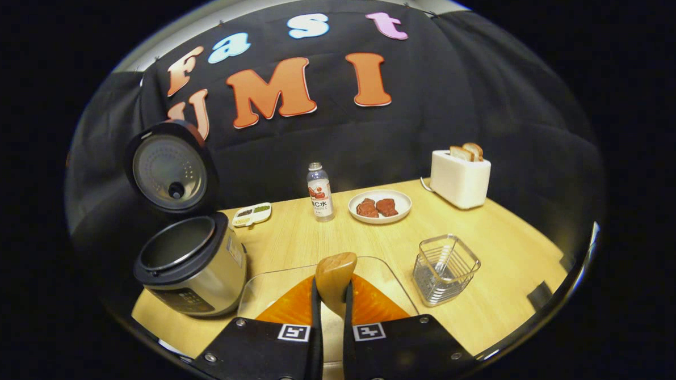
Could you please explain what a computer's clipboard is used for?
It temporarily holds copied or cut content so that it can be pasted elsewhere.
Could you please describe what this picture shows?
A gripper with orange fingers holds a wooden object over a table with an open rice cooker, a bottle, a plate of food, a wire basket and a white toaster, with colourful letters on a black curtain behind.
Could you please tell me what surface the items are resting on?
They are resting on a light wooden table.
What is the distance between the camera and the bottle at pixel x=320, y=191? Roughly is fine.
about 523 millimetres
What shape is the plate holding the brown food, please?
Round
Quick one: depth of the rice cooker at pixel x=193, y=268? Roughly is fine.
about 175 millimetres
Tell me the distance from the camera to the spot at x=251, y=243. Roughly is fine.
about 487 millimetres
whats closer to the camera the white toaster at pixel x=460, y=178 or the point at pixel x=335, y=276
the point at pixel x=335, y=276
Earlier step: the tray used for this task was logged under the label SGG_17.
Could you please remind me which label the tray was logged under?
SGG_17
